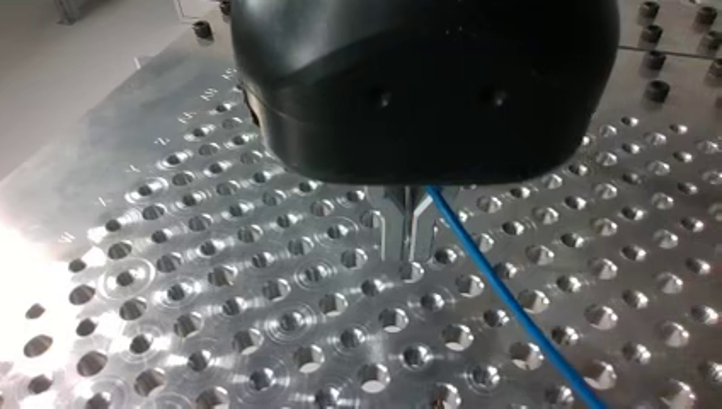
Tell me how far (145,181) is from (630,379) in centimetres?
18.7

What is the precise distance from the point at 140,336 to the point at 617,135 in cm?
20.2

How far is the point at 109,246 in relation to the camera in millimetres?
187

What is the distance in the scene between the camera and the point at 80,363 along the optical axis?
6.08 inches

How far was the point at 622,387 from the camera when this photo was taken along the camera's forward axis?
14.4 centimetres

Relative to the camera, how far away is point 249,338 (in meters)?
0.158

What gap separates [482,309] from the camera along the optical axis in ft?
0.536

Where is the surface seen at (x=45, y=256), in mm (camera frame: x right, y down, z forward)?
(-114, 14, 185)

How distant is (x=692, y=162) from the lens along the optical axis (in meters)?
0.209

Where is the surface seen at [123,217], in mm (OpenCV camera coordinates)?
(-92, 1, 197)

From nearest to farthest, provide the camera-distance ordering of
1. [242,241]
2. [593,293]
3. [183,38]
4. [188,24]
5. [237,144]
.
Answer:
1. [593,293]
2. [242,241]
3. [237,144]
4. [183,38]
5. [188,24]

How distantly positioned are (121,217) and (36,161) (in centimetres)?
6.0

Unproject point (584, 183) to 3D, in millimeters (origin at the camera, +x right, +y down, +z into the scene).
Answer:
(86, -13, 203)

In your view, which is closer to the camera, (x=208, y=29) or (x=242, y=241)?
(x=242, y=241)

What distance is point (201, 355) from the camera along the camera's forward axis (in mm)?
155

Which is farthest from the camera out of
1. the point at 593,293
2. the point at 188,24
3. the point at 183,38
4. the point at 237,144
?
the point at 188,24

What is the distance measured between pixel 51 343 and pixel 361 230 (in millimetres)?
105

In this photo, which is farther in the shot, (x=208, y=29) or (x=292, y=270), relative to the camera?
(x=208, y=29)

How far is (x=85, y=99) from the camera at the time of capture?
1540 mm

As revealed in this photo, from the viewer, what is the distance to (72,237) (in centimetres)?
19.1

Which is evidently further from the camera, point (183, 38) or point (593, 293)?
point (183, 38)

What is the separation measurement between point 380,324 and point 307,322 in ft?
0.075

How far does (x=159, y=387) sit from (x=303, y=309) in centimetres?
4.7
